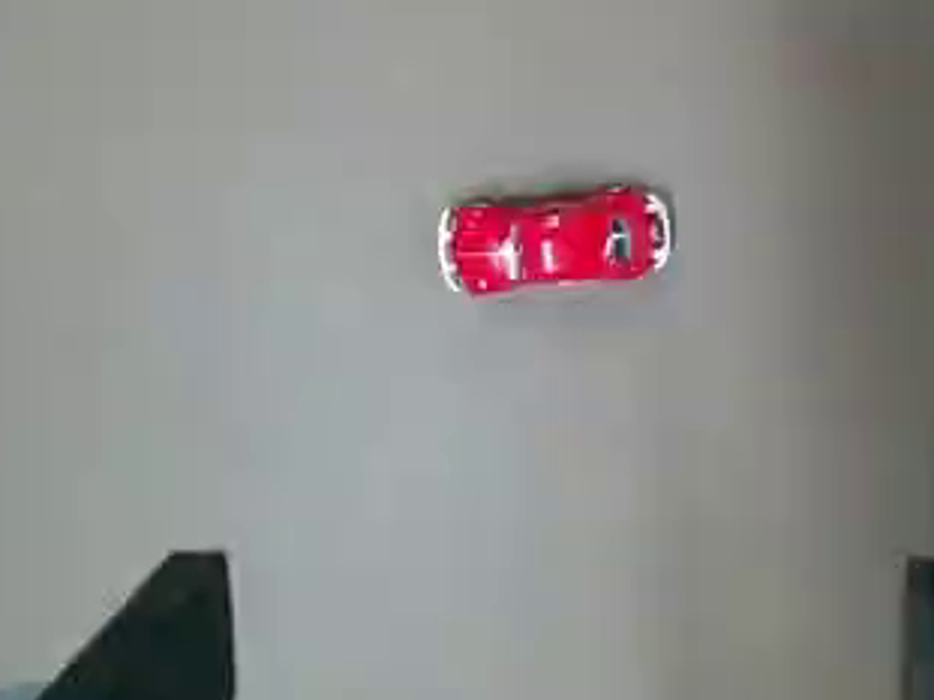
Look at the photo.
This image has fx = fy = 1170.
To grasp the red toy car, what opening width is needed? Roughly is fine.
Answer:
4 centimetres or so.
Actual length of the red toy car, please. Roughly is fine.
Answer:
Roughly 12 centimetres at its longest.
